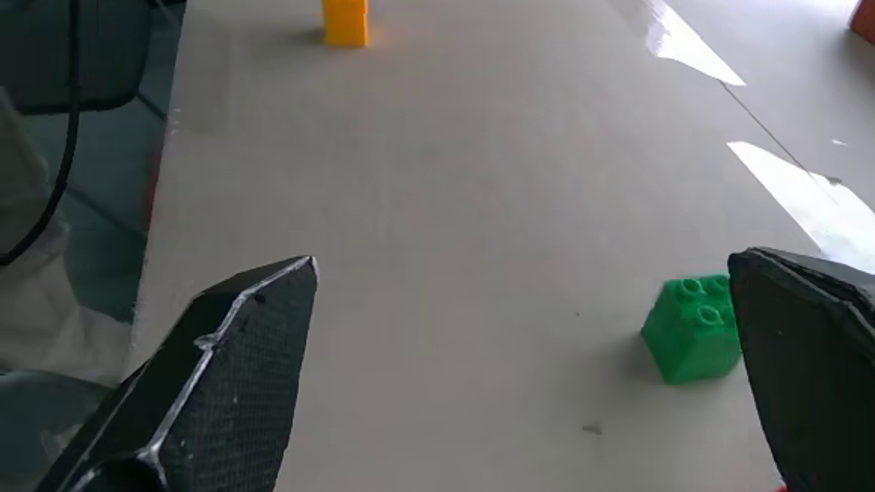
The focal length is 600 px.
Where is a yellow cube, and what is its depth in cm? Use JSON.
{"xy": [344, 9], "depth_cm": 41.8}
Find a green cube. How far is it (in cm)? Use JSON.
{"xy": [694, 328], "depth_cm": 23.5}
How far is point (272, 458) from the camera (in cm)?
8.0
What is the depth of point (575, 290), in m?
0.288
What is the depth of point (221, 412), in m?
0.066
